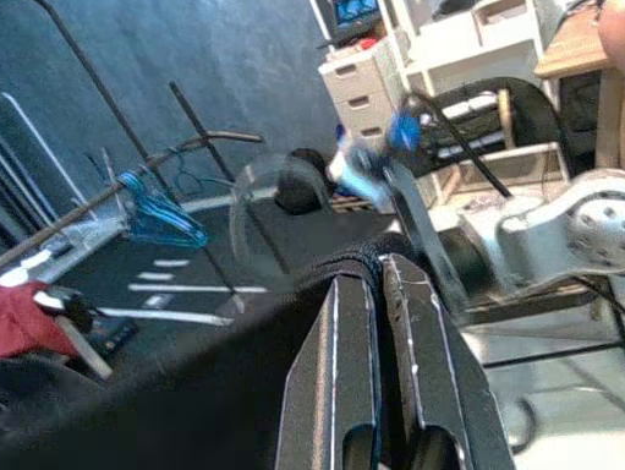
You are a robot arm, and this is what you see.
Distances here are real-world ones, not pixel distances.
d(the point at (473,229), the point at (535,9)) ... 1599 millimetres.
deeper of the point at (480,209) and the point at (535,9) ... The point at (535,9).
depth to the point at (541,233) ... 307 millimetres.
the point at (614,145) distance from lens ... 1026 millimetres.
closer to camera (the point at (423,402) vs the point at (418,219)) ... The point at (423,402).
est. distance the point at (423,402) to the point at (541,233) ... 273 millimetres.
